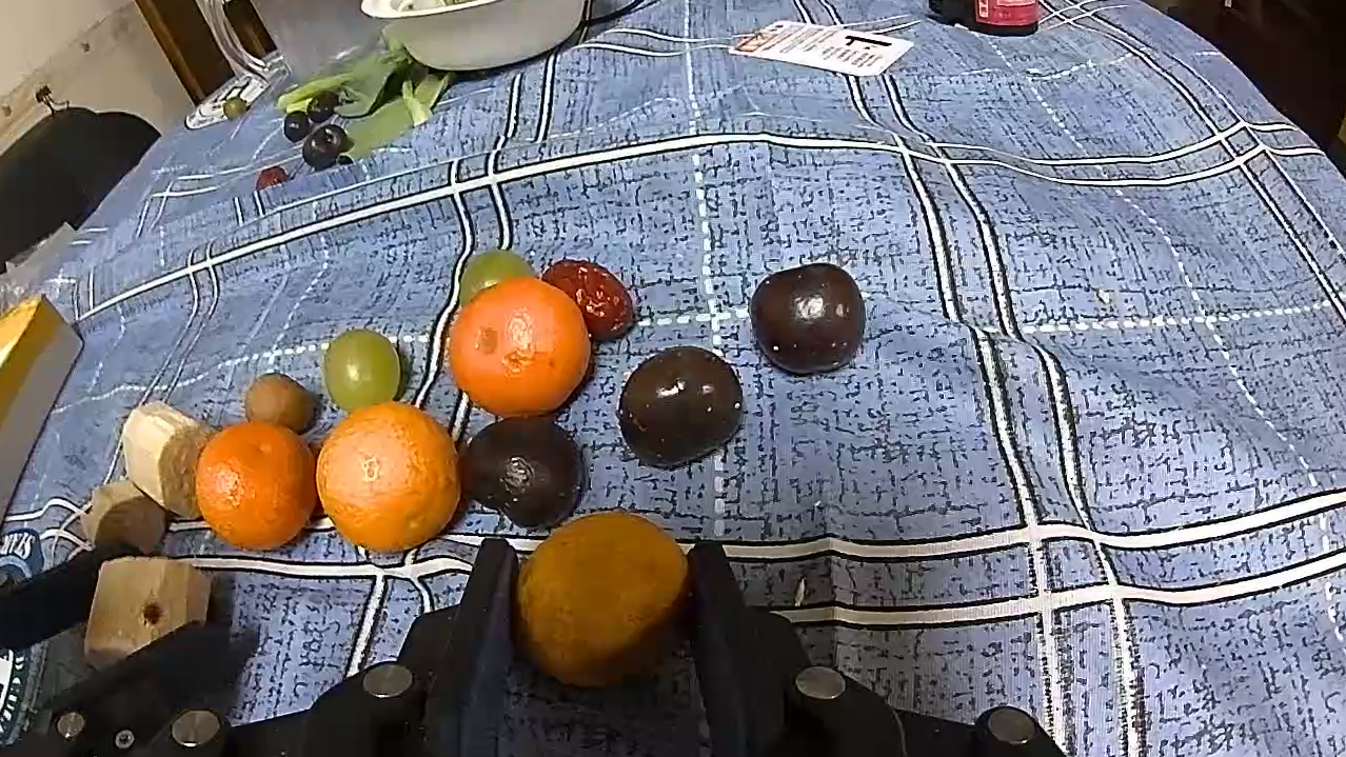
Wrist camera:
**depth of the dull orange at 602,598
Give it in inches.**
4.0 in

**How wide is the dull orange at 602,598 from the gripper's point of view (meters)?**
0.028 m

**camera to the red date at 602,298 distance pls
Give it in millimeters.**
171 mm

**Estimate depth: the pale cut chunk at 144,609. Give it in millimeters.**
125 mm

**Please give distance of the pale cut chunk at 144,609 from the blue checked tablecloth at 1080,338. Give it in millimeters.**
252 mm

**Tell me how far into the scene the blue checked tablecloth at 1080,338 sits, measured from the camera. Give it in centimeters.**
13.8 cm

